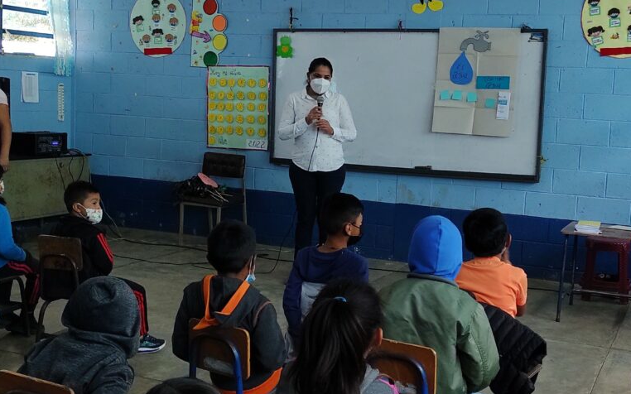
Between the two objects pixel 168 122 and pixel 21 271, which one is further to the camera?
pixel 168 122

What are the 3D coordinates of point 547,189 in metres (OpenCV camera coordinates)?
(1.73, -0.06, 5.68)

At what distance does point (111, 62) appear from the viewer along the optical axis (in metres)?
7.30

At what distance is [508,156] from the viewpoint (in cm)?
574

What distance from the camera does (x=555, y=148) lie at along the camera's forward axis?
5616mm

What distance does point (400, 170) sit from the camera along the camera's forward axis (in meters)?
6.13

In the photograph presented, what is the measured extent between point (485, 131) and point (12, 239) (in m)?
3.41

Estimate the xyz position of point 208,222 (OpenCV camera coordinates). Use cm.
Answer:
(-96, 23, 690)

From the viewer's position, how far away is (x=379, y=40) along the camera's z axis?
6.08m

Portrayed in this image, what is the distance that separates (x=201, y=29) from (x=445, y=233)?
498 cm

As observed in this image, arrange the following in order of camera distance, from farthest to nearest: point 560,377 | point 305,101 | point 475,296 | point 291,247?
point 291,247 > point 305,101 > point 560,377 > point 475,296

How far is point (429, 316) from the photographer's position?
224 cm

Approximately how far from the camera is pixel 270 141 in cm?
662

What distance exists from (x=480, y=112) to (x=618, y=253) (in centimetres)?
143

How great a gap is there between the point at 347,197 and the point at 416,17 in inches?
124

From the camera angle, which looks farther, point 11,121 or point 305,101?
point 11,121

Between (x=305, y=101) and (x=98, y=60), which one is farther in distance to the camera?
(x=98, y=60)

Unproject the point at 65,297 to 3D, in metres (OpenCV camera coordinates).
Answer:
(-1.21, 0.49, 3.76)

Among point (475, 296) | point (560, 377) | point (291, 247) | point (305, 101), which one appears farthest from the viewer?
point (291, 247)

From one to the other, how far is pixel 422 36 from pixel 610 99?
4.86ft

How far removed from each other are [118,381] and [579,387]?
2478mm

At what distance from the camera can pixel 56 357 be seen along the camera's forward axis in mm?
2011

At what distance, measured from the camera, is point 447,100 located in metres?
5.85
